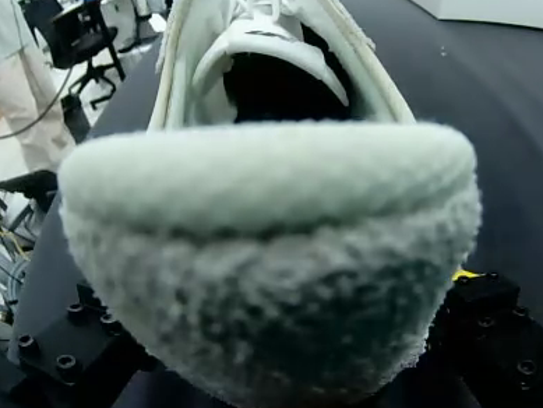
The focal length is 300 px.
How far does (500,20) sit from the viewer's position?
27.5 cm

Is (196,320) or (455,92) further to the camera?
(455,92)

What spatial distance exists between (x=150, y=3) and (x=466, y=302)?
2291 mm

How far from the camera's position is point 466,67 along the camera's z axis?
0.698 feet

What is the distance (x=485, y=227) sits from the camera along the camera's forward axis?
0.124 meters

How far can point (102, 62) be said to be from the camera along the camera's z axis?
197.1 cm

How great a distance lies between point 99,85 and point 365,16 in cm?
234.7

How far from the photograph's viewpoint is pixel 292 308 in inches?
1.65

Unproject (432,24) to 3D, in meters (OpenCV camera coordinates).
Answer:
(0.204, -0.223, 0.284)

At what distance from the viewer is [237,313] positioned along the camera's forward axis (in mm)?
42

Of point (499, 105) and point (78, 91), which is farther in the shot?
point (78, 91)

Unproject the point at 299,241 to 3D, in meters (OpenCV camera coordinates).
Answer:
(0.004, 0.005, 0.040)

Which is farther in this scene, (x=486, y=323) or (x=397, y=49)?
(x=397, y=49)

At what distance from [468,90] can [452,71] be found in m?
0.032

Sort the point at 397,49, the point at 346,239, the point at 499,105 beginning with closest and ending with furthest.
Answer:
the point at 346,239
the point at 499,105
the point at 397,49

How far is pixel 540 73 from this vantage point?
0.198 meters

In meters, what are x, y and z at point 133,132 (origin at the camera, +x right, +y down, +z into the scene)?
(-0.114, -0.054, 0.217)

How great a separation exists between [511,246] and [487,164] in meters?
0.059

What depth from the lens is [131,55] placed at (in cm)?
156.3

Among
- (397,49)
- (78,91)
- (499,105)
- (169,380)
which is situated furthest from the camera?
(78,91)

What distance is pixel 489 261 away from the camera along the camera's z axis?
0.370ft

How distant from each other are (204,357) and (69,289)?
0.141 metres
